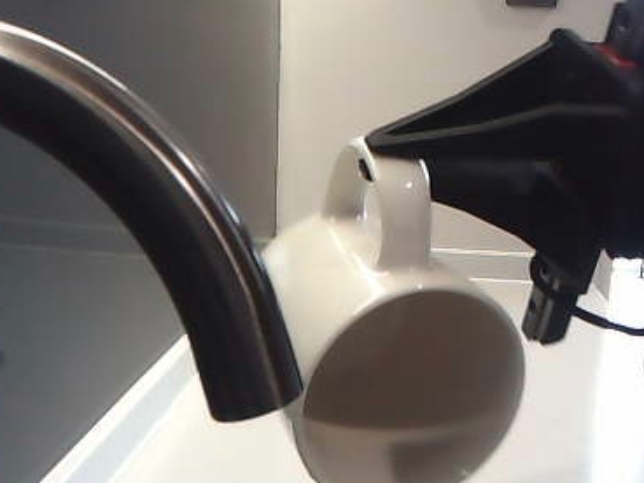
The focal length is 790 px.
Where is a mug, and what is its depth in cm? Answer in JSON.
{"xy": [406, 354], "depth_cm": 30.9}
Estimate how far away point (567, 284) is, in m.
0.315
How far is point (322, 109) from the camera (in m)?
1.370
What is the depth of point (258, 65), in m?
1.225
